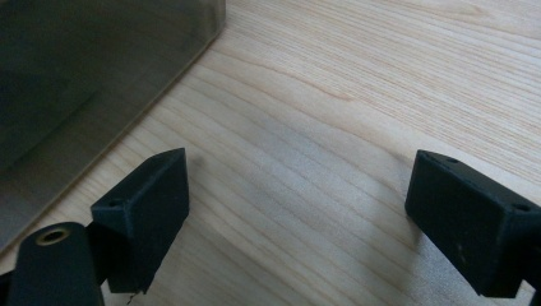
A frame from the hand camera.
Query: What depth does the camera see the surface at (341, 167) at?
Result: Approximately 108 mm
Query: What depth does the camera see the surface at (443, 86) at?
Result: Approximately 127 mm
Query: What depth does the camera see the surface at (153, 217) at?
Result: Approximately 68 mm
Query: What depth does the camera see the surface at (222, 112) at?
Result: Approximately 121 mm
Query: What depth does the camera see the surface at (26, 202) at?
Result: Approximately 91 mm
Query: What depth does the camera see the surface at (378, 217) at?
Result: Approximately 99 mm
